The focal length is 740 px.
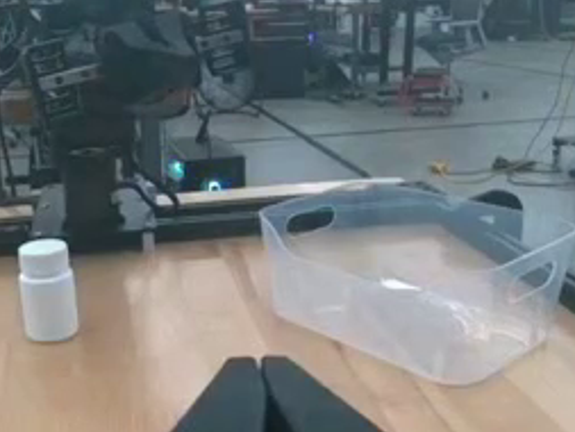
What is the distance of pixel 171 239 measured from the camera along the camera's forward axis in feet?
2.531

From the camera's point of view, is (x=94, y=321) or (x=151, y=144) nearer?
(x=94, y=321)

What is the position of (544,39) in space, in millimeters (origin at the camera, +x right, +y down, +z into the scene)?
(1564, -1073, 4935)

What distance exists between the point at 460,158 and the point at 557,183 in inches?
25.65

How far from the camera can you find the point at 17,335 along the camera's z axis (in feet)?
1.803

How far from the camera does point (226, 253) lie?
739mm

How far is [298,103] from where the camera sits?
495.0 cm

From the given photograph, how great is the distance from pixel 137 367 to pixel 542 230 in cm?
30.2

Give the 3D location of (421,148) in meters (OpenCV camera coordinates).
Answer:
(0.707, -0.351, 4.186)

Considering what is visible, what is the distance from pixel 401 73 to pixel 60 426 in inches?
181.28

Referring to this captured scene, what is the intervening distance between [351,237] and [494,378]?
20.7cm

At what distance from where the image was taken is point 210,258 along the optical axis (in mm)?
724

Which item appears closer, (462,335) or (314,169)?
(462,335)

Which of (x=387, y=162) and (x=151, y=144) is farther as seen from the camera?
(x=387, y=162)

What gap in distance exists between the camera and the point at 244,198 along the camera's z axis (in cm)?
86.2

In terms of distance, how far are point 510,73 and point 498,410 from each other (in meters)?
4.975

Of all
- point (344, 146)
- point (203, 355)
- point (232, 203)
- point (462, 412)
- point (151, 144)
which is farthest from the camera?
point (344, 146)

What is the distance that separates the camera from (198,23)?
617 mm

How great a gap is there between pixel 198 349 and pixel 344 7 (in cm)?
436.3

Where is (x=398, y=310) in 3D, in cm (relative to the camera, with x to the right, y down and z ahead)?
(7.1, 6.2, 49.4)

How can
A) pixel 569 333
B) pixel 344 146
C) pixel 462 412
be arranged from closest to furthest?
1. pixel 462 412
2. pixel 569 333
3. pixel 344 146

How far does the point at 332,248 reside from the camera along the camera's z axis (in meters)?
0.667

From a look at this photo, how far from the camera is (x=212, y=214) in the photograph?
81.4 cm
